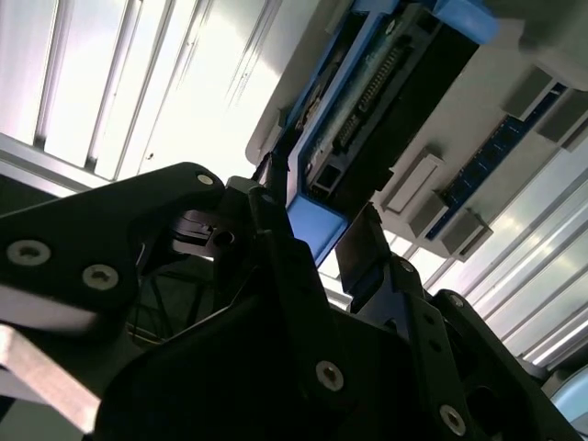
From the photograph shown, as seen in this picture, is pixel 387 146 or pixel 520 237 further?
pixel 520 237

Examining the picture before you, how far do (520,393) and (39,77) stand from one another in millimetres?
326

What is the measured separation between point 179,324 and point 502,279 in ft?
4.216

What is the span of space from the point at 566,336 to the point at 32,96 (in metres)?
0.549

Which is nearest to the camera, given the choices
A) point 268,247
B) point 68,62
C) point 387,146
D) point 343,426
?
point 343,426

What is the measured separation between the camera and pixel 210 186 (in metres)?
0.105

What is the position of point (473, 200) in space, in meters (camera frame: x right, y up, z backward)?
(0.149, 0.015, -0.299)

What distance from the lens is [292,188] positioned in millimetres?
135

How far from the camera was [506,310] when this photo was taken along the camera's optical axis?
371 mm

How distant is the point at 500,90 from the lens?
255 millimetres

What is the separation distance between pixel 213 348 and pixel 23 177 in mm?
313

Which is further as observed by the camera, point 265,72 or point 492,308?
point 492,308

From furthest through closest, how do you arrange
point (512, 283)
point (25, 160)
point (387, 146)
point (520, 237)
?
1. point (512, 283)
2. point (520, 237)
3. point (25, 160)
4. point (387, 146)

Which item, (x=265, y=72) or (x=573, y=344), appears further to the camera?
(x=573, y=344)

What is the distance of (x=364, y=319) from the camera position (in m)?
0.089

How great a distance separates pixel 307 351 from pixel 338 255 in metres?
0.084

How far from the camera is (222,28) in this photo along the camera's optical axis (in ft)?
0.798

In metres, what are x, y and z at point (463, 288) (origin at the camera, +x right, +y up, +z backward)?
(0.168, -0.068, -0.357)

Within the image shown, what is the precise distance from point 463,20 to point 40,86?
0.939 feet

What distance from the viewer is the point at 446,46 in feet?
0.343

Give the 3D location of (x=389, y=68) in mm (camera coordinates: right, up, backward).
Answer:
(30, 46, -112)

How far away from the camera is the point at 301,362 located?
0.062 m

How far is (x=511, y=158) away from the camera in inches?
11.04
